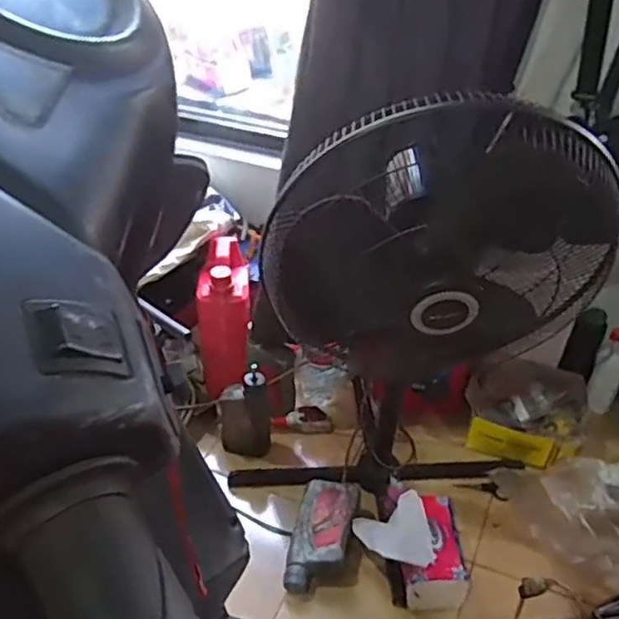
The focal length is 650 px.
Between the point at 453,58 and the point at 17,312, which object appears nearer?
the point at 17,312

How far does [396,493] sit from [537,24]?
830 millimetres

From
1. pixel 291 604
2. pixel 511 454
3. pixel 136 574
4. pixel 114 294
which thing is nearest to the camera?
pixel 136 574

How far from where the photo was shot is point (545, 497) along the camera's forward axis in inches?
48.75

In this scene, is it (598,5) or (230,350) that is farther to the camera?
(230,350)

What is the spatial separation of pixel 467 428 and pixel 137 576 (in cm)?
139.8

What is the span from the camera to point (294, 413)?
1482mm

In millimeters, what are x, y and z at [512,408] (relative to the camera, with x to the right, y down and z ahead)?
(444, 223, 1412)

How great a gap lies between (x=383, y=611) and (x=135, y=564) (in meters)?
1.066

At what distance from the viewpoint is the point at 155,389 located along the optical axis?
0.187 metres

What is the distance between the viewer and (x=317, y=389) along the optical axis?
1538 mm

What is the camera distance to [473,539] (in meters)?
1.222

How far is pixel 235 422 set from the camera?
1322mm

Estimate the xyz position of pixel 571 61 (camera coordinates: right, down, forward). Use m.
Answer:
(0.428, -0.393, 1.152)

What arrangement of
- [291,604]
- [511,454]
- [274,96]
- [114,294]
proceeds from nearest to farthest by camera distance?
[114,294]
[291,604]
[511,454]
[274,96]

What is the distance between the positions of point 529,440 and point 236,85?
4.301 ft

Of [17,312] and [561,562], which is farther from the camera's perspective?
[561,562]

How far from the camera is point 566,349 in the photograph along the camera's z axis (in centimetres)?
149.3

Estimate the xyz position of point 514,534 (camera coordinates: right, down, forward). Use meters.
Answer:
(0.411, 0.454, 1.246)

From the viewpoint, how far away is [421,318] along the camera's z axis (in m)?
0.810

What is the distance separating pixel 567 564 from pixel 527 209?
66.7 cm

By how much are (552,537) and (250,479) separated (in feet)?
2.029

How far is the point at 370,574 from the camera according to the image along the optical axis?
1169 millimetres
